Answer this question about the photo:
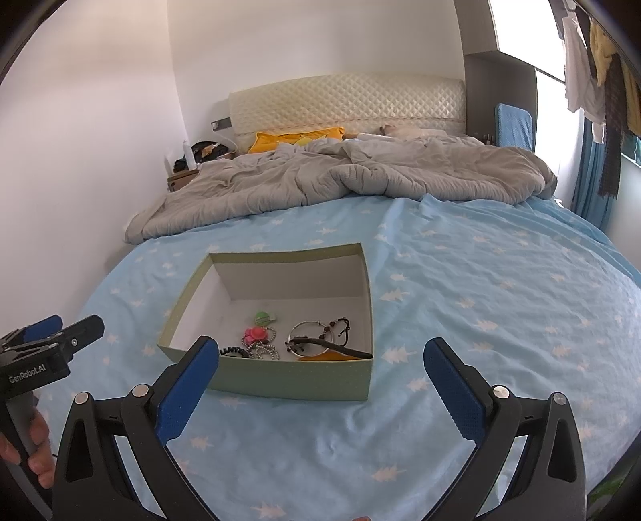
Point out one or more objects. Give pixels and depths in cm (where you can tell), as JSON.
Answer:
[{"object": "dark beaded cord", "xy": [339, 327]}, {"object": "small green clip", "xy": [264, 318], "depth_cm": 37.3}, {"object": "thin silver hoop", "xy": [307, 334]}]

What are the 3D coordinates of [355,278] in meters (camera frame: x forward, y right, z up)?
(0.363, 0.055, -0.016)

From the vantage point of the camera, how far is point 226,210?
67.3cm

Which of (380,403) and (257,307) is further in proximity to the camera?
(257,307)

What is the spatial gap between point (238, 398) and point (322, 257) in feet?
0.73

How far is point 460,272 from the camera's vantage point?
406mm

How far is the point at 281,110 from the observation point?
1.43m

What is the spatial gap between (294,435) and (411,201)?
0.61m

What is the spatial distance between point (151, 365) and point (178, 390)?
1.191 feet

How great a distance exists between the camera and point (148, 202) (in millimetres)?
1258

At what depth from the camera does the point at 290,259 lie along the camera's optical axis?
343mm

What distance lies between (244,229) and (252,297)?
286 mm

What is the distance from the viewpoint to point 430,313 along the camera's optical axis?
0.35m

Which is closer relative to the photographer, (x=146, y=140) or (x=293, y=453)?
(x=293, y=453)

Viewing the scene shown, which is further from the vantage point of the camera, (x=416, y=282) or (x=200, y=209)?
(x=200, y=209)

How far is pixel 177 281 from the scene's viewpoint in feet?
1.62

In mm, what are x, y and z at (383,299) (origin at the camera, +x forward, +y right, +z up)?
(385, 106, -52)

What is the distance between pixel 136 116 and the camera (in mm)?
1008
